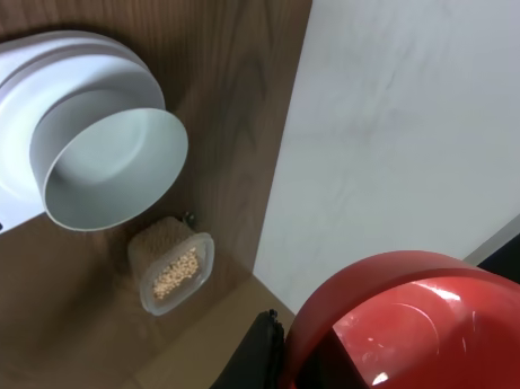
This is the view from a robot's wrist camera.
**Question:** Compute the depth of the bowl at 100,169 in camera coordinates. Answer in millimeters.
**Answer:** approximately 325mm

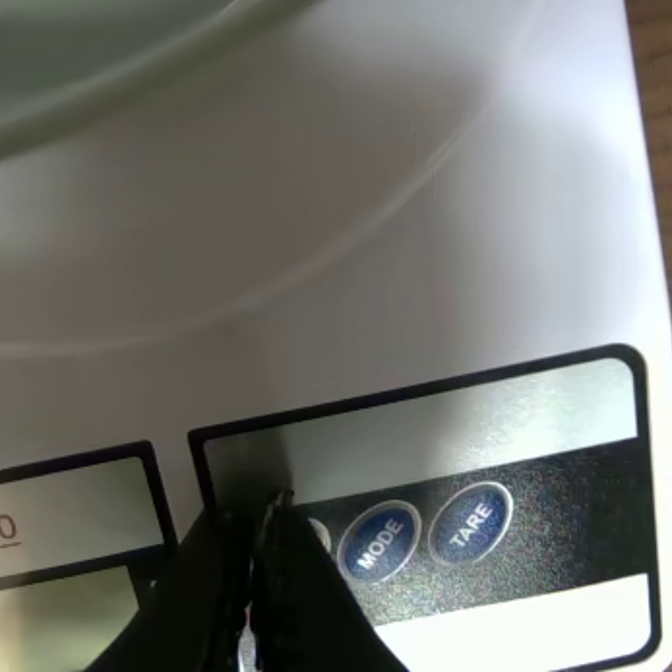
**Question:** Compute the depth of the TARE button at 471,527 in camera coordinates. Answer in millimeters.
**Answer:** approximately 98mm

